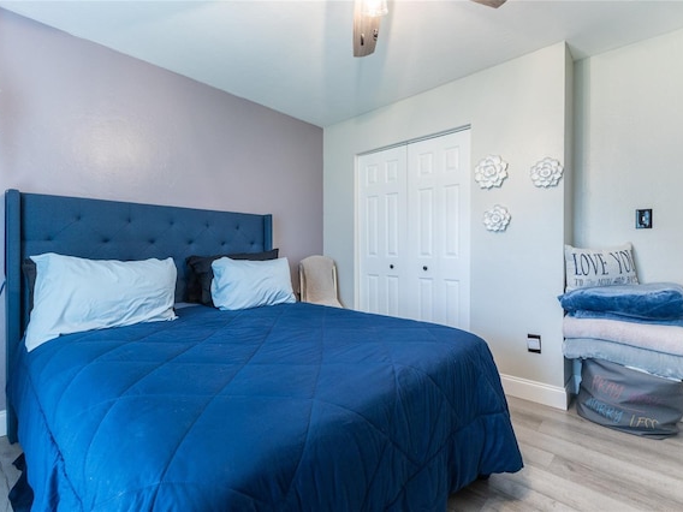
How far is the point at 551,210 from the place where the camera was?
2.29 metres

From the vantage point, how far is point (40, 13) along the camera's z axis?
6.55 feet

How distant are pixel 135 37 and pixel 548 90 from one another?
2809 millimetres

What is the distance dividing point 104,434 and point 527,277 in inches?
99.9

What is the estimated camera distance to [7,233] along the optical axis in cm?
189

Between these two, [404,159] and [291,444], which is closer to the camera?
[291,444]

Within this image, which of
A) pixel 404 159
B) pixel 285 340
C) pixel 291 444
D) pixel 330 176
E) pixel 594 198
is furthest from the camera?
pixel 330 176

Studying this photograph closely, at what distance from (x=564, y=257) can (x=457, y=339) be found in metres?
1.32

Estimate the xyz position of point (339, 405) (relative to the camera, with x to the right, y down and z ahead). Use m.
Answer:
(0.00, 0.42, 0.93)

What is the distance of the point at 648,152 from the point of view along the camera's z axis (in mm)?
2182

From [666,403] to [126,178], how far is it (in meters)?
3.71

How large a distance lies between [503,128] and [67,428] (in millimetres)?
2929

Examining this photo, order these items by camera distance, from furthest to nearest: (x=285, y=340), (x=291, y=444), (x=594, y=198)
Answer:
1. (x=594, y=198)
2. (x=285, y=340)
3. (x=291, y=444)

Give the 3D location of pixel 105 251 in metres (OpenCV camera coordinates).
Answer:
(-1.56, -0.03, 2.23)

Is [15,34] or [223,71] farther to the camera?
[223,71]

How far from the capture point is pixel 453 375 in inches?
51.9

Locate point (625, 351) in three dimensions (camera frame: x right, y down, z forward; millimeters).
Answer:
(1734, 583, 1972)

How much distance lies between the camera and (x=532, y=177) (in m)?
2.36

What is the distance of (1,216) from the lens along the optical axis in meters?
1.97

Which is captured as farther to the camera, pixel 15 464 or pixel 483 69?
pixel 483 69

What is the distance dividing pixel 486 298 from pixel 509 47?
1832mm

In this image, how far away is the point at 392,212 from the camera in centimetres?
330

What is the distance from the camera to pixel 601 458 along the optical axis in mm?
1719
